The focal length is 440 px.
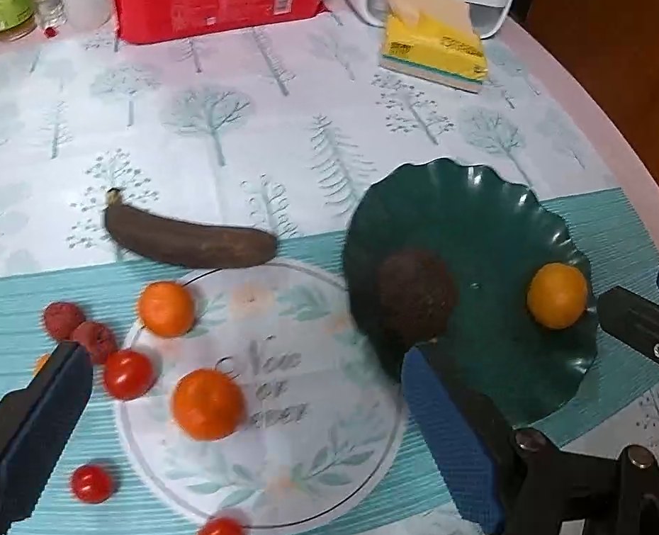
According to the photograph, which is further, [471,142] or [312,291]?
[471,142]

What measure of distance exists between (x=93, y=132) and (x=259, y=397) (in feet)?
0.993

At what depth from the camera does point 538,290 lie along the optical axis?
12.75 inches

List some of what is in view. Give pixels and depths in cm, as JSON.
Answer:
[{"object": "blackened banana", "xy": [192, 240], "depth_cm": 29.4}, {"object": "yellow tissue pack", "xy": [433, 49], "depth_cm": 46.2}, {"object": "orange", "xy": [557, 295], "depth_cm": 31.0}, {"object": "dark avocado", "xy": [415, 297], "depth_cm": 27.6}, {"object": "dark green scalloped plate", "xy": [458, 183], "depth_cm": 38.6}]

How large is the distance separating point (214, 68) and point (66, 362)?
0.444m

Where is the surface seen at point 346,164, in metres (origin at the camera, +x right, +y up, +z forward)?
(0.017, 0.096, 0.400)

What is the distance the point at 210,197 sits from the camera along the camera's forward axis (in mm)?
354

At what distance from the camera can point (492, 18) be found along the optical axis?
0.561 meters

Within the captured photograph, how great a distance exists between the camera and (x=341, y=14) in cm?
56.1

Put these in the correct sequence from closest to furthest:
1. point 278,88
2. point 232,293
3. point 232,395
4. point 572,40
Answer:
point 232,395 → point 232,293 → point 278,88 → point 572,40

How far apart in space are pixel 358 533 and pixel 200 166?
32.1cm

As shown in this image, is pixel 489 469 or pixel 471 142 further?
pixel 471 142

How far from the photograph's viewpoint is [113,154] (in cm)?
36.0

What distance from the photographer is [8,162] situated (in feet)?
1.093

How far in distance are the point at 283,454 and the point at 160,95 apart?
0.370 meters

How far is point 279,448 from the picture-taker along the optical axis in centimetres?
26.4

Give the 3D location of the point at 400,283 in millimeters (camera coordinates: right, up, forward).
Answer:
(46, -11, 280)

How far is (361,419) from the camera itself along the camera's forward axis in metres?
0.283
